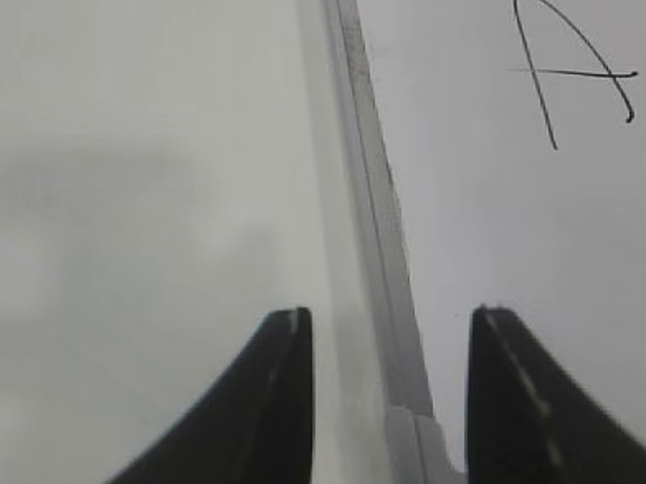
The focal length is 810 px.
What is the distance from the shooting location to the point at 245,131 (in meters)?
0.405

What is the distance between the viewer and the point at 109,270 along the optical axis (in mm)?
365

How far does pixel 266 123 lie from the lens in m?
0.408

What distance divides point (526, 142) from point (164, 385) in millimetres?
204

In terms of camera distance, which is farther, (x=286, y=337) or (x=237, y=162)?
(x=237, y=162)

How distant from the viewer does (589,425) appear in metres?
0.087

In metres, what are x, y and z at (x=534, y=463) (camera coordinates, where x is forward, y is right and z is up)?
(0.082, 0.021, -0.022)

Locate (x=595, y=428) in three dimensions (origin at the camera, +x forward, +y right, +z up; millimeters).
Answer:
(86, 28, -19)

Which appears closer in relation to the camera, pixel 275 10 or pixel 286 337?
pixel 286 337

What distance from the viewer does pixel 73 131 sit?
0.406 metres

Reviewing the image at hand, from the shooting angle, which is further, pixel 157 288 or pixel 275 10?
pixel 275 10

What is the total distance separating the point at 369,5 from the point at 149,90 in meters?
0.132

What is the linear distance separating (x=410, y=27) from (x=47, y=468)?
0.279 metres

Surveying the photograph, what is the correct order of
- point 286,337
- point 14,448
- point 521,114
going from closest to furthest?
point 286,337, point 14,448, point 521,114

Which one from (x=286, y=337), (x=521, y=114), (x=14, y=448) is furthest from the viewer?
(x=521, y=114)

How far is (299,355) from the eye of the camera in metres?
0.104

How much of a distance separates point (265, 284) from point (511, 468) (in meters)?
0.271

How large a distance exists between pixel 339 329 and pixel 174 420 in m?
0.074

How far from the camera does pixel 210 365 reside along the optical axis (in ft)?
1.119

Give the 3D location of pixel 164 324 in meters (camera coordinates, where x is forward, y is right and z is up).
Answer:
(0.351, -0.066, -0.034)

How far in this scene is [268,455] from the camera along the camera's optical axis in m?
0.085

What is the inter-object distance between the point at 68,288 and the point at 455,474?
0.178 meters

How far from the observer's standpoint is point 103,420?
1.082 ft
